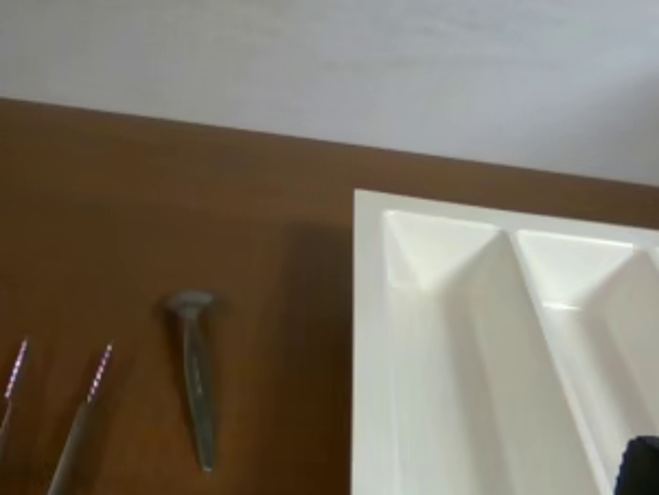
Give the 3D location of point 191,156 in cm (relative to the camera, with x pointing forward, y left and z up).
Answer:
(55.3, 10.9, 7.2)

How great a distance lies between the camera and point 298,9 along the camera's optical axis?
565 mm

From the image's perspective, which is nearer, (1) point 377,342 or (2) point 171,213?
(1) point 377,342

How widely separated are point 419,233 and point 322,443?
0.494 ft

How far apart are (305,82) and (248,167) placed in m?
0.098

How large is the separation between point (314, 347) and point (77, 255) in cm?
15.6

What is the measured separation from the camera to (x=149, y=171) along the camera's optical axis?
521 mm

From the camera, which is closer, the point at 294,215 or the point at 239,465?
the point at 239,465

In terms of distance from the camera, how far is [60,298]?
38.0 cm

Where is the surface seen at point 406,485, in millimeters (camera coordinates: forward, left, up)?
(313, -32, -103)

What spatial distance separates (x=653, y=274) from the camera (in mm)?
415

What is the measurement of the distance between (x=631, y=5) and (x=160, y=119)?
1.287 feet

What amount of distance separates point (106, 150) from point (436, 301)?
285 mm

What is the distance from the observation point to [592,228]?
0.437m

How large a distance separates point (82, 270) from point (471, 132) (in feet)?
1.168

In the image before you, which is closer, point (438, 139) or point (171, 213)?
point (171, 213)

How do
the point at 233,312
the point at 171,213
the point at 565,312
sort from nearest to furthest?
the point at 233,312 < the point at 565,312 < the point at 171,213

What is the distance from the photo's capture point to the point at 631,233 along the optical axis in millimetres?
439

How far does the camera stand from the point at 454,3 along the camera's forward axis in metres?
0.560

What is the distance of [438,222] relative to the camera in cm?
42.1

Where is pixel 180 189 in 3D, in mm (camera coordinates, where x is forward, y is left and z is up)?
(505, 107, 42)

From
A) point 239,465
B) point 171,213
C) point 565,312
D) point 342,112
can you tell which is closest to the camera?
point 239,465

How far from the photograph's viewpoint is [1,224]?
435 millimetres
